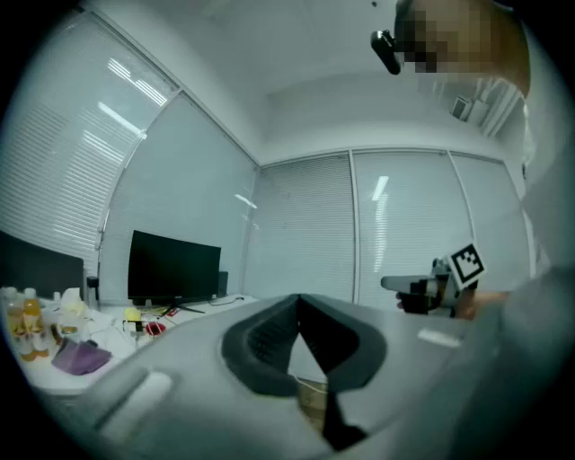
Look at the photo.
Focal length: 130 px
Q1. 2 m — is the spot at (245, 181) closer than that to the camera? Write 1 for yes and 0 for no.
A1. 1

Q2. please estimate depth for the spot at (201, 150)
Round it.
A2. approx. 0.9 m

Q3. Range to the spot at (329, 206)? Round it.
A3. approx. 1.2 m

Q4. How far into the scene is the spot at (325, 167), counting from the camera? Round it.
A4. approx. 1.3 m

